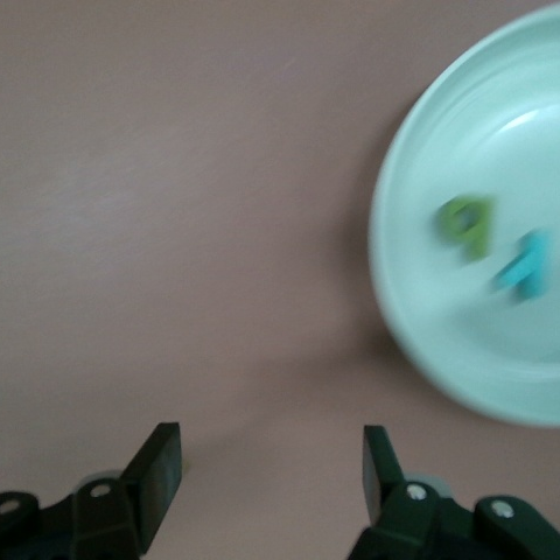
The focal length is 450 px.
With respect to the gripper, is the green plate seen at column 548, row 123 located on the left or on the right? Answer: right
Tell me the up/down offset of the green plate relative to the end effector's line of sight in the wrist image. Round it. Answer: 13 centimeters up
Distance from the jaw tips to the green plate along the approach axis? Round it. Answer: 8 centimeters
